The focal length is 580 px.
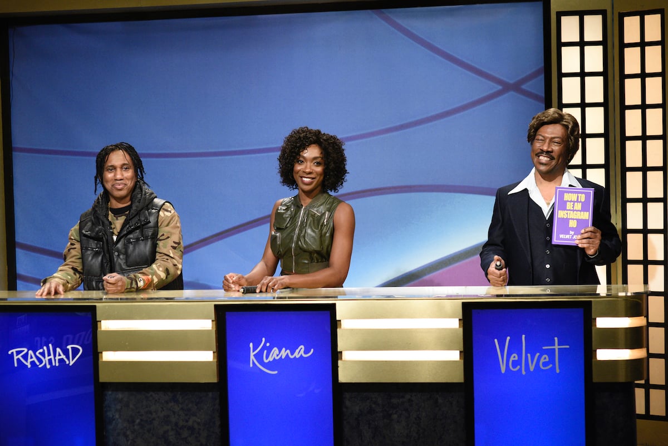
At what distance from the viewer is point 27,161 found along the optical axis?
5238 millimetres

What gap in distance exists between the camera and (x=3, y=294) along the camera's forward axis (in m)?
2.37

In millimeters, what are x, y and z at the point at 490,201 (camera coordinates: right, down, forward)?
(1304, -176, 4797)

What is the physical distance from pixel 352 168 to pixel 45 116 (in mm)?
2814

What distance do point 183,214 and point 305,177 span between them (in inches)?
100

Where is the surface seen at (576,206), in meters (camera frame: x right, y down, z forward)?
(1.03, -0.07, 2.44)

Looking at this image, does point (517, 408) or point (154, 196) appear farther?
point (154, 196)

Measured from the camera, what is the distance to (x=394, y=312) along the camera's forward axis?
2.03 m

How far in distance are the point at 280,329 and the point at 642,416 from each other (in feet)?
10.7

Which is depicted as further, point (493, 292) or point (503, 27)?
point (503, 27)

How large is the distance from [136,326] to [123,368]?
0.54 feet

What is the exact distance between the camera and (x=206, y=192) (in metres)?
5.07

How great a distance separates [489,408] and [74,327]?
5.09 ft

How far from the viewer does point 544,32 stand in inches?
177

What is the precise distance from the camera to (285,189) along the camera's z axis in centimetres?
502

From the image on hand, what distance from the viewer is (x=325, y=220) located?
9.14 feet

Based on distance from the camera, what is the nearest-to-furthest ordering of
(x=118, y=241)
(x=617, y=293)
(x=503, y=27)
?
(x=617, y=293), (x=118, y=241), (x=503, y=27)

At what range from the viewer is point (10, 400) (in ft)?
7.23

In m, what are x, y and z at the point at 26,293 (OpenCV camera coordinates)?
(-1.28, 0.29, 2.39)

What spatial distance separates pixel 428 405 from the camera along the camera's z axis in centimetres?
206

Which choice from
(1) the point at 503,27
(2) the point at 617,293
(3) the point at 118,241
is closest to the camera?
(2) the point at 617,293

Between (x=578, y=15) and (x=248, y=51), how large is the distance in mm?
2631
